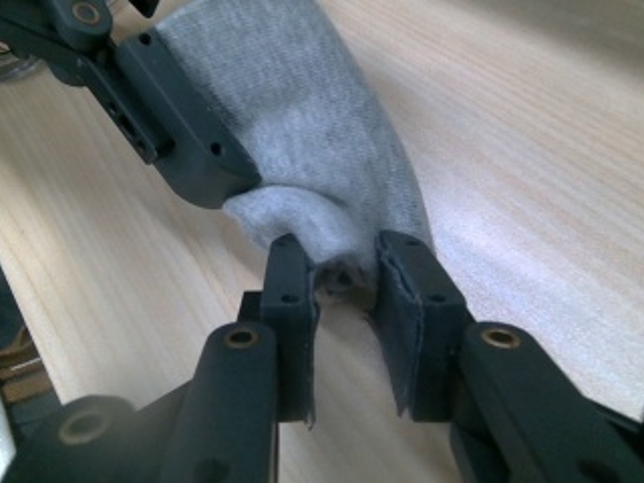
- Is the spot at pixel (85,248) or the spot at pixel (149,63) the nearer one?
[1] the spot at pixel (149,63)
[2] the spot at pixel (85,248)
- 1
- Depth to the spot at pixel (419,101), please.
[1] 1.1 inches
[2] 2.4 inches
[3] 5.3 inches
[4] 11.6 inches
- 3
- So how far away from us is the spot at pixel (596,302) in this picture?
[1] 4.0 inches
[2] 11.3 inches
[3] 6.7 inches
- 1
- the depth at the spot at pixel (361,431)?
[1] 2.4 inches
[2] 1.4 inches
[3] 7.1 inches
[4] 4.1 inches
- 4
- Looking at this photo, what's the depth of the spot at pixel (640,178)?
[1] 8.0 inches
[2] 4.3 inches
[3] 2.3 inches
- 2
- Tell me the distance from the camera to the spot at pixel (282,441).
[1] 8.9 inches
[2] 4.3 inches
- 2
